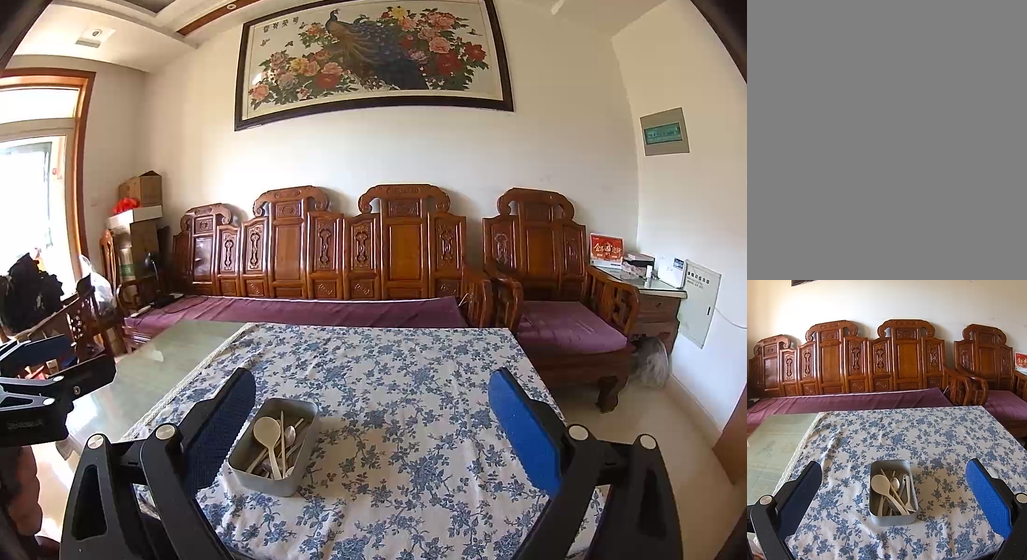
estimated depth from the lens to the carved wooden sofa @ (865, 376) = 1.60 metres
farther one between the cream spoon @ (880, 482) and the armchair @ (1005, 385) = the armchair
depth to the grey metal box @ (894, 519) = 0.39 metres
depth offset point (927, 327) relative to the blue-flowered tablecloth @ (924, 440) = 0.70 metres
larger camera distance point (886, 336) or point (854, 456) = point (886, 336)
